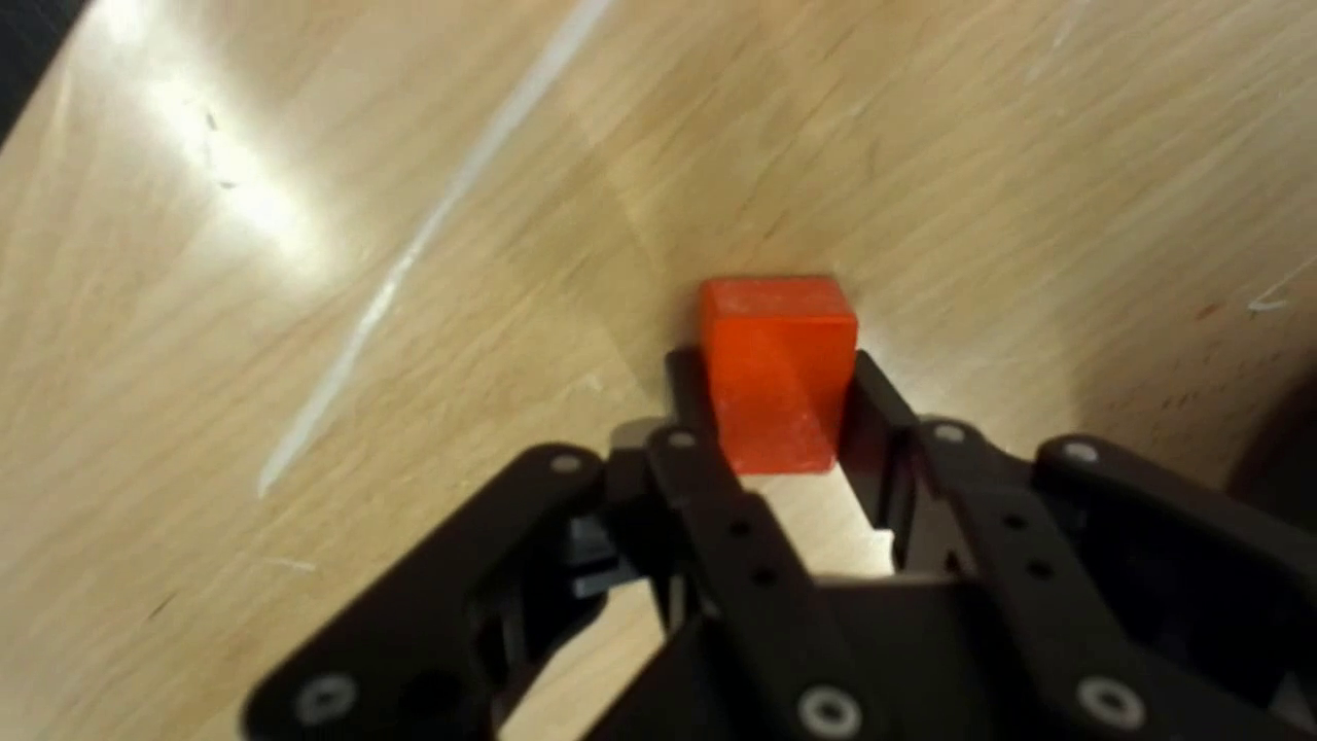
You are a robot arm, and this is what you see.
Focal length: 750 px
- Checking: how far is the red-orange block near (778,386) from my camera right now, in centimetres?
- 14.6 centimetres
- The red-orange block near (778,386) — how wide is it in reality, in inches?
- 1.1 inches
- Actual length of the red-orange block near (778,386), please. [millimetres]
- 40 millimetres
